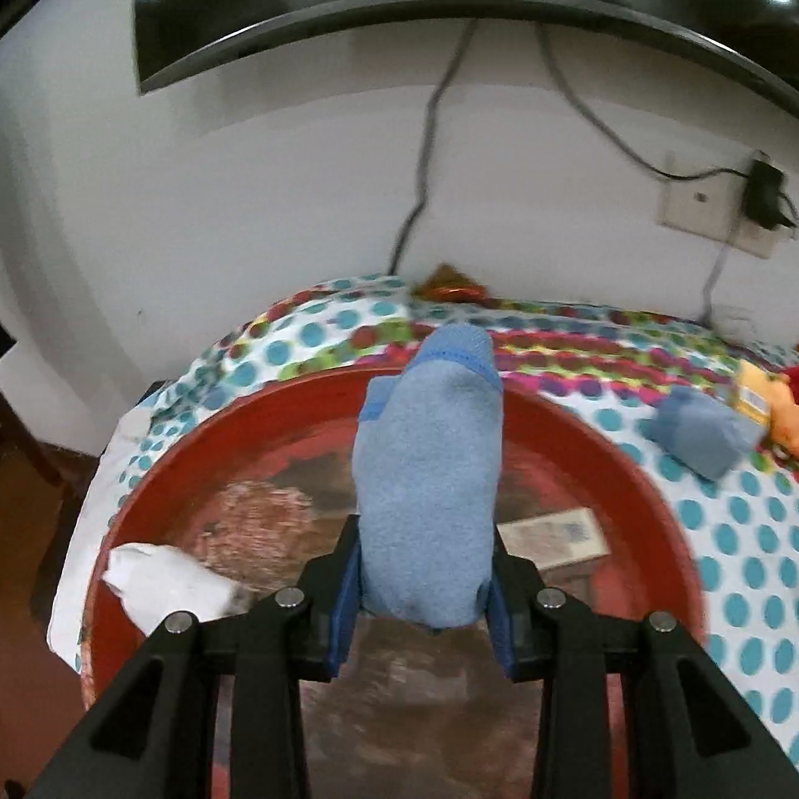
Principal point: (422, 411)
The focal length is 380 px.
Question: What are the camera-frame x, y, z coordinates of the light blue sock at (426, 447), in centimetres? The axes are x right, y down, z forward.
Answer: (0.2, 0.6, 10.0)

